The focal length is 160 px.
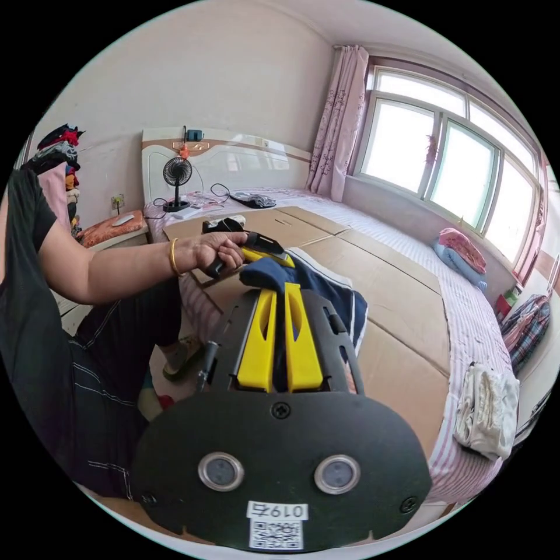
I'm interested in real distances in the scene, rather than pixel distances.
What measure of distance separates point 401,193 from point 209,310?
246.6 cm

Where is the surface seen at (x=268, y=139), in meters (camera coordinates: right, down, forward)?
(-0.135, -1.607, 1.400)

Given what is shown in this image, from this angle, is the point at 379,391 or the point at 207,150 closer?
the point at 379,391

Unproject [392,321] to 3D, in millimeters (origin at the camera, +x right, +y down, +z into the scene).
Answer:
(327, 108, 402)

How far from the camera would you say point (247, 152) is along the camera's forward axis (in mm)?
1332

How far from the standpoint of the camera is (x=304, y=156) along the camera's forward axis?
1863 mm

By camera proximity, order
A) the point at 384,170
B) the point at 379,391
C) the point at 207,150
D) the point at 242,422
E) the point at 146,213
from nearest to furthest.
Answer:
the point at 242,422 < the point at 379,391 < the point at 146,213 < the point at 207,150 < the point at 384,170

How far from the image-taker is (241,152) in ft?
4.251

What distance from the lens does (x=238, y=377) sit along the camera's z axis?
6.0 centimetres

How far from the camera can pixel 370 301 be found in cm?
46.3

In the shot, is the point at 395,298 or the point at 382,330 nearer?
the point at 382,330

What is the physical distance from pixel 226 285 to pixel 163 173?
97.2cm

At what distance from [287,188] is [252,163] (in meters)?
0.650

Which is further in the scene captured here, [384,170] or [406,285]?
[384,170]

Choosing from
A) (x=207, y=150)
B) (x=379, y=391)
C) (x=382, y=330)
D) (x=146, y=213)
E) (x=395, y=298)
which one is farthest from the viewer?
(x=207, y=150)

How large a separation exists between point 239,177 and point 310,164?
1216mm

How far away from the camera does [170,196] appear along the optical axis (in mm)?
1047

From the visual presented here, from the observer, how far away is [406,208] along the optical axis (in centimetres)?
159.8

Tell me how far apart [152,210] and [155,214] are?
0.419 ft

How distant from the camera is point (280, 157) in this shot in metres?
1.632

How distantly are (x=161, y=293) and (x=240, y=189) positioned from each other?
1431 millimetres

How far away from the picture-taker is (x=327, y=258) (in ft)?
2.128

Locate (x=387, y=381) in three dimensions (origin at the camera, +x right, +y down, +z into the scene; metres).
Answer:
(0.226, 0.204, 0.265)
